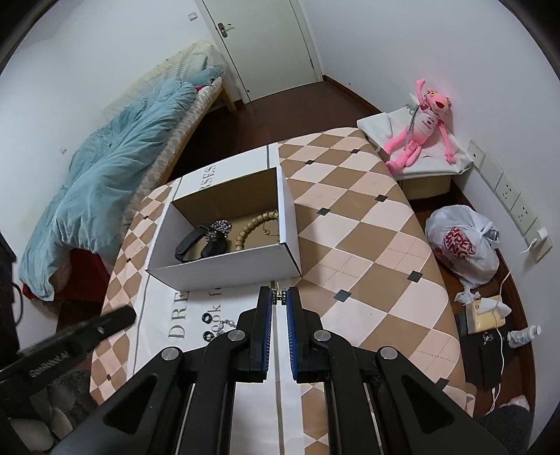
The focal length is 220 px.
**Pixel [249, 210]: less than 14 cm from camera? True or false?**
false

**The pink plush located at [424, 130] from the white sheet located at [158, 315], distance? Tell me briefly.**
Just about 92.8 cm.

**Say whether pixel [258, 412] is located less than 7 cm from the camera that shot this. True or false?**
false

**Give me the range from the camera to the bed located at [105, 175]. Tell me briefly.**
44.5 cm.

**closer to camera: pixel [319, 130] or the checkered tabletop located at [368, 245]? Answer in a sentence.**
The checkered tabletop located at [368, 245] sits closer.

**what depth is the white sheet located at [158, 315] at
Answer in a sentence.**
It's about 27.2 cm away.

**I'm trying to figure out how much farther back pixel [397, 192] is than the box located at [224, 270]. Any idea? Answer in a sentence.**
Pixel [397, 192] is farther by 4.0 cm.

